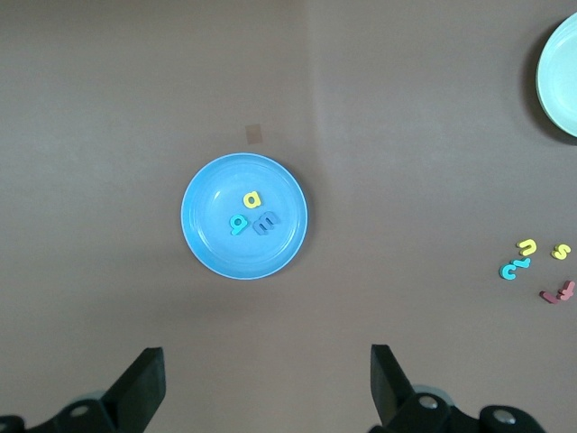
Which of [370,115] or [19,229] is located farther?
[19,229]

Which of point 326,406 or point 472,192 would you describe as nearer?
point 472,192

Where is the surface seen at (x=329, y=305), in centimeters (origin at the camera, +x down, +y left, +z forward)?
(14.1, -6.3, 57.9)

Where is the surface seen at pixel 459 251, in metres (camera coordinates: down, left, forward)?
(0.050, -0.272, 0.563)

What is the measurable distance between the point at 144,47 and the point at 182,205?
0.256m

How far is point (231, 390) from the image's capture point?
1.970ft

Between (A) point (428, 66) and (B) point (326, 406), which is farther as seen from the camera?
(B) point (326, 406)

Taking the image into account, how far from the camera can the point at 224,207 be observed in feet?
1.843

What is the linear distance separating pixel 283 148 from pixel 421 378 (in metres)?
0.448

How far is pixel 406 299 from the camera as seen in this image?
574 millimetres

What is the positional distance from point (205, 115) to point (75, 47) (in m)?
0.232

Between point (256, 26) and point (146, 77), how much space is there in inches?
7.51

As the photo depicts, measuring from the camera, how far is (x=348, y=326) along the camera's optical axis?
0.582 meters

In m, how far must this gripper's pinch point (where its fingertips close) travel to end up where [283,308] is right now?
0.426

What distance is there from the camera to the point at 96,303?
0.592 meters

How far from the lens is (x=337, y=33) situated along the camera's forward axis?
0.534 metres

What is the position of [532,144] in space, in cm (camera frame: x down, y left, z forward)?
(-11.8, -37.7, 54.2)

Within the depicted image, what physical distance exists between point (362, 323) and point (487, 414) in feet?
1.645

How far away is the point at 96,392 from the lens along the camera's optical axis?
1.948ft

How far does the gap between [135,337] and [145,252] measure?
0.152 metres

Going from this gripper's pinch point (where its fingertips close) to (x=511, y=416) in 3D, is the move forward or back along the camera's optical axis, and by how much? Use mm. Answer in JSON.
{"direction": "back", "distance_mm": 71}

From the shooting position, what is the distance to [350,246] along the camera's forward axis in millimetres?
568

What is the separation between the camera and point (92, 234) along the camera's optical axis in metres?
0.580

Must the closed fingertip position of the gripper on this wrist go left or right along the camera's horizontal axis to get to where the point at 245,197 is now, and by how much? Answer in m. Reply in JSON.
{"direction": "left", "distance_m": 0.062}

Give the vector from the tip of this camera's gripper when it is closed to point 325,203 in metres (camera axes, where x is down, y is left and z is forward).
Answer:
(-0.089, -0.064, 0.398)
